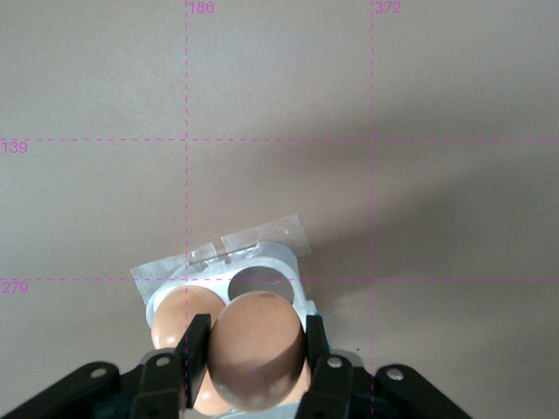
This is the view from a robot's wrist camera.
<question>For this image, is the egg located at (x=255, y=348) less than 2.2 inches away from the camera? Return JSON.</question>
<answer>{"result": false}</answer>
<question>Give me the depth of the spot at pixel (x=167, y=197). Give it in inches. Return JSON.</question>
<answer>{"result_in": 9.2}</answer>
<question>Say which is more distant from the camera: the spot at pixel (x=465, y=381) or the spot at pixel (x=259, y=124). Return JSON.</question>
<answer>{"result": "spot at pixel (x=465, y=381)"}</answer>
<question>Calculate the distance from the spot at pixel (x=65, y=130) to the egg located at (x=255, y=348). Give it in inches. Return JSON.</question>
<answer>{"result_in": 7.6}</answer>
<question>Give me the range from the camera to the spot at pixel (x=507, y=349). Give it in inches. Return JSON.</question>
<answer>{"result_in": 9.9}</answer>
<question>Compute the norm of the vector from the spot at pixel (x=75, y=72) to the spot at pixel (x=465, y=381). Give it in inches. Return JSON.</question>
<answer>{"result_in": 14.0}</answer>
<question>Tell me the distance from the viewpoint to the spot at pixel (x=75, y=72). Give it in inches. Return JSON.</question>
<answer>{"result_in": 8.4}</answer>
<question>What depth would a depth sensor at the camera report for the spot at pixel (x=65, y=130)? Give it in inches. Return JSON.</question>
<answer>{"result_in": 8.8}</answer>
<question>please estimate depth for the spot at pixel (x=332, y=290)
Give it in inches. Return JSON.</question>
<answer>{"result_in": 9.6}</answer>
